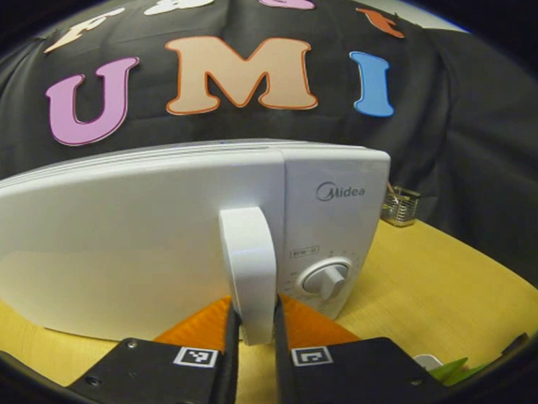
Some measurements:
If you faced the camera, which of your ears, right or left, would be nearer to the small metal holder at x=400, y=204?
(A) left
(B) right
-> A
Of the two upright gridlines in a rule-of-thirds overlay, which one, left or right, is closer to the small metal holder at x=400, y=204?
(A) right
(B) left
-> A
